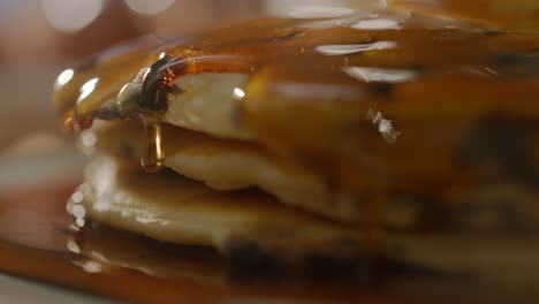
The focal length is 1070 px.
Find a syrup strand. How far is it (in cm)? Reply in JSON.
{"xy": [153, 149], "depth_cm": 21.7}
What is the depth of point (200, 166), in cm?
20.9
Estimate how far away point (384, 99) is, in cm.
18.7
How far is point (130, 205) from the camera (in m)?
0.224
